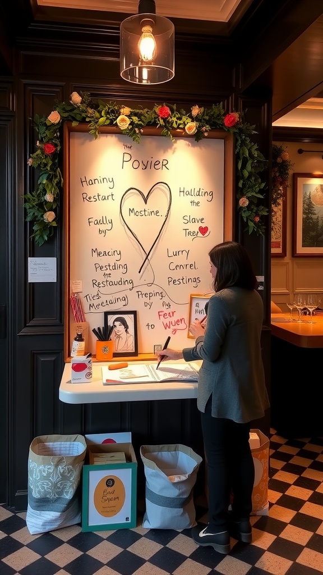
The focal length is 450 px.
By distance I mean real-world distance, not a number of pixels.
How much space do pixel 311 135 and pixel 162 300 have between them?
3719mm

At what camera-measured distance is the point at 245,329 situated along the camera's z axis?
212 centimetres

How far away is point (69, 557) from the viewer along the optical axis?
87.4 inches

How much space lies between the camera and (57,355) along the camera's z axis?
2.72 metres

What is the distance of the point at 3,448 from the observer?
2719 mm

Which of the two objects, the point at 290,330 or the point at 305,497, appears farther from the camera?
the point at 290,330

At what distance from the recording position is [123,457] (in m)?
2.60

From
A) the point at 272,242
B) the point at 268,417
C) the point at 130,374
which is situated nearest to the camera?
the point at 130,374

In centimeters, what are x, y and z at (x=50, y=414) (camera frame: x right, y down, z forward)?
(-68, 77, 273)

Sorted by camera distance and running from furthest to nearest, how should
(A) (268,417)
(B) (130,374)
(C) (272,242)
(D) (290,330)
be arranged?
(C) (272,242)
(D) (290,330)
(A) (268,417)
(B) (130,374)

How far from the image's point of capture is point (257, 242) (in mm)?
2932

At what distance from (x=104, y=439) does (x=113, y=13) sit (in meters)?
2.50

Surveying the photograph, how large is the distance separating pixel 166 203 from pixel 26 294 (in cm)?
102

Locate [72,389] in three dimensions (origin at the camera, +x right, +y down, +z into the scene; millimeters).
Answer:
(-440, 504, 2221)

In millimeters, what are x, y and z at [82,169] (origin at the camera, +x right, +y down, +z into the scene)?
(-484, -716, 2736)

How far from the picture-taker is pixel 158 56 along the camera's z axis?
2141mm

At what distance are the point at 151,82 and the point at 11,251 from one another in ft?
4.06

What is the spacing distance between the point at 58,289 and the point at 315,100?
12.6 ft

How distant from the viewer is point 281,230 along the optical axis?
18.1 ft

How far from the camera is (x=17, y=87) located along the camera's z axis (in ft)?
8.57

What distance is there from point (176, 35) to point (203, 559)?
113 inches

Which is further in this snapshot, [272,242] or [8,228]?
[272,242]
